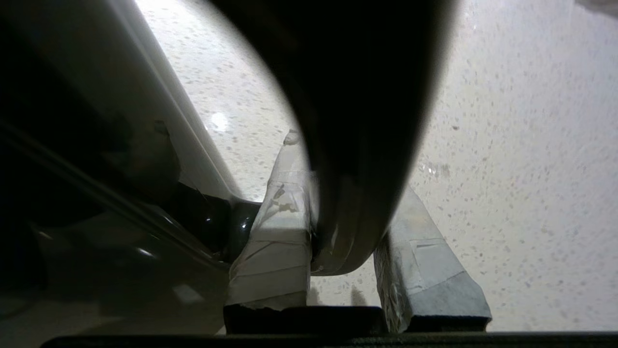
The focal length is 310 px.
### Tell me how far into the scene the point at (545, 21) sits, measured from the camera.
0.332 m

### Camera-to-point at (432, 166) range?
0.241 m

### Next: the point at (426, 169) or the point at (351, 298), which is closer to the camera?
the point at (351, 298)

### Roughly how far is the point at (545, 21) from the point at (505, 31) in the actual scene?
0.055 m

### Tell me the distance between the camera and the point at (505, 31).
0.320 m

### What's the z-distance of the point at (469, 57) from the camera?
0.298 m

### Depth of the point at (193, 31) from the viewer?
0.292 m

